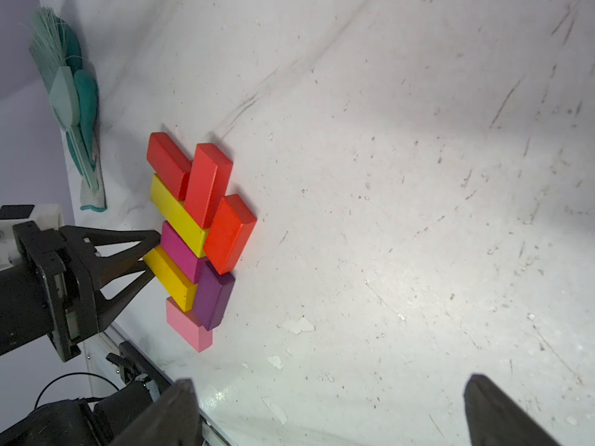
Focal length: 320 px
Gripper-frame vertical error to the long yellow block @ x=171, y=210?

down by 4.4 cm

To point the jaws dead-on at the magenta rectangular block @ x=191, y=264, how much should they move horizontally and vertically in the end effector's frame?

left by 12.5 cm, down by 8.2 cm

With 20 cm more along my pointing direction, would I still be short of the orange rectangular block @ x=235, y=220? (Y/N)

N

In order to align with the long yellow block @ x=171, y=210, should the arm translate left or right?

left

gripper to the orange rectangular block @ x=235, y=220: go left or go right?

left

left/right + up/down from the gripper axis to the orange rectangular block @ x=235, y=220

left by 7.0 cm, down by 2.6 cm

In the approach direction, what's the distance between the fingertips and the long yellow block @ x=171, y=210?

20.2 cm

